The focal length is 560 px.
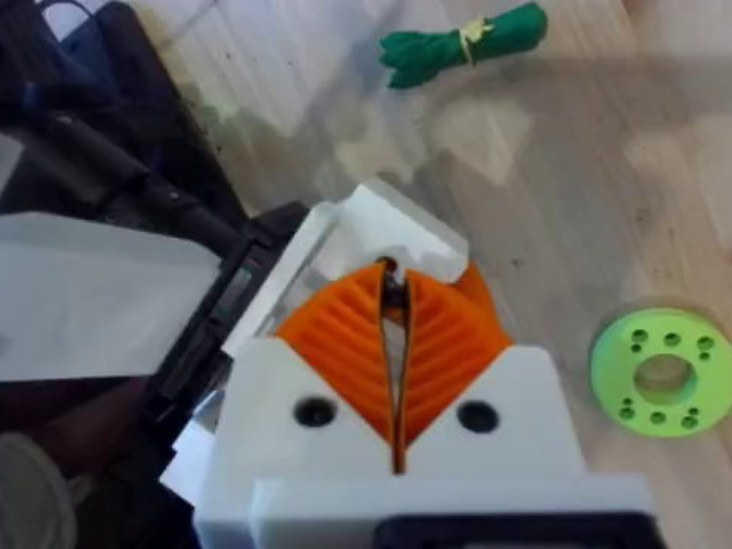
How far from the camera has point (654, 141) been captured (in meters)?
0.343

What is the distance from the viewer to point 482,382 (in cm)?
12.6

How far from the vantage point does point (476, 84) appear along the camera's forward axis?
36.4 cm

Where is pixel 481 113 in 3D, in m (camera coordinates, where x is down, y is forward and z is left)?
(-0.107, 0.368, -0.077)

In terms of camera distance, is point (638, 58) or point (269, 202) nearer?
point (638, 58)

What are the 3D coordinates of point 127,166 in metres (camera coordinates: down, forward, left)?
(-0.047, 0.244, 0.104)

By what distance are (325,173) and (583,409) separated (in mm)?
256

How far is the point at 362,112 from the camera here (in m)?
0.391

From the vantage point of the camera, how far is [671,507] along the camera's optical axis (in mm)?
406

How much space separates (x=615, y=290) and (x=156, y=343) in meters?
0.295

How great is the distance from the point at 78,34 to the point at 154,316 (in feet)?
1.061

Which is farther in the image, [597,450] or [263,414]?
[597,450]

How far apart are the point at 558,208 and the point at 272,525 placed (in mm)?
325

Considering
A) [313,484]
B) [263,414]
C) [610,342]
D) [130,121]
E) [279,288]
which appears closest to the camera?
[313,484]

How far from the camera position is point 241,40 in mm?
401

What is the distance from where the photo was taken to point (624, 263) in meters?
0.368

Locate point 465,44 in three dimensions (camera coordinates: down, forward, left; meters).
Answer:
(-0.141, 0.340, -0.061)

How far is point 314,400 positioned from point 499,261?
0.955 ft

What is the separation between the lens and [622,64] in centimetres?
33.7

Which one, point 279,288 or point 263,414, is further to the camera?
point 279,288

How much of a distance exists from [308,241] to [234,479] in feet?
0.382

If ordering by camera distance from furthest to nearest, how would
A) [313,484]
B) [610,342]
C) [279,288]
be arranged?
[610,342] → [279,288] → [313,484]

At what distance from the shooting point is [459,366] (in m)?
0.136
